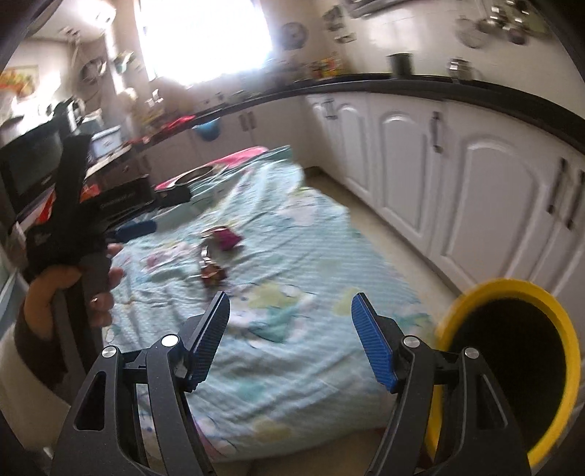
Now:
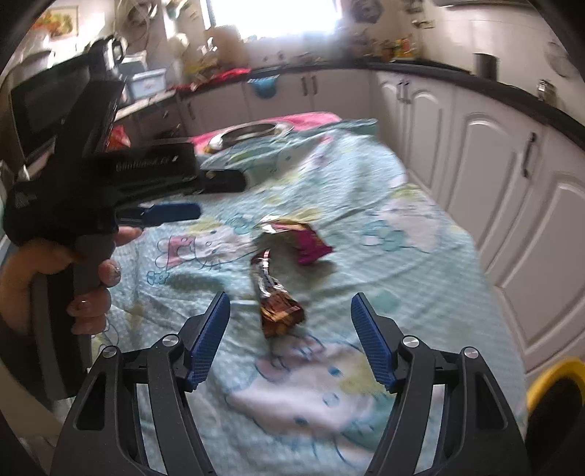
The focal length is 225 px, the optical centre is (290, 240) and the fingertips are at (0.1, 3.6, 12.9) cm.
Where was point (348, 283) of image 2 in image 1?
[252, 253]
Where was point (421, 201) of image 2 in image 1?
[308, 196]
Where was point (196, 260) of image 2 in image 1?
[166, 264]
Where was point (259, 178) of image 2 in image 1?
[201, 208]
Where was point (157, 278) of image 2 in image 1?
[142, 279]
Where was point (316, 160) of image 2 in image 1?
[239, 188]
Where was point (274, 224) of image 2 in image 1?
[208, 231]
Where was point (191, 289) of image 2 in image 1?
[164, 279]
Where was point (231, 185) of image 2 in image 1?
[179, 200]
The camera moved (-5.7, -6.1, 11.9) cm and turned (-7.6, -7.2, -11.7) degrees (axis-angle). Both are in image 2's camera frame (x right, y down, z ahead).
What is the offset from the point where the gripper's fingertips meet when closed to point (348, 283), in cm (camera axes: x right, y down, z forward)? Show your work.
Match in image 1: (252, 253)
Lens distortion: small
Corrected for the turn = (252, 253) rotated by (7.6, 7.2, 11.7) degrees = (282, 218)
Shift in x = 282 − 348 = -66 px
Pixels from centre = 282 − 290 = -8 px
Depth = (focal length × move right − pixels from centre × move ahead) / shift = (225 × (-5.7) − (-8) × 11.9) / (-66) = (-1282.5 − (-95.2)) / (-66) = -1187.3 / (-66) = 18.0 cm
Right of the camera ≈ 4.8 cm
Down from the camera ≈ 3.5 cm
From the fingertips = (right, down, depth) − fingertips = (4.8, 3.5, 18.0) − (0.1, 3.6, 12.9) = (4.7, -0.1, 5.1) cm
Between the fingers? no
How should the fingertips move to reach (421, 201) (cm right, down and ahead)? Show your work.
Match in image 1: (308, 196)
Lens distortion: too large to triangulate
Depth by eye ≈ 22.2 cm
Right of the camera ≈ 14.9 cm
Down from the camera ≈ -4.5 cm
From the fingertips = (right, down, depth) − fingertips = (14.9, -4.5, 22.2) − (0.1, 3.6, 12.9) = (14.8, -8.1, 9.3) cm
Between the fingers? no
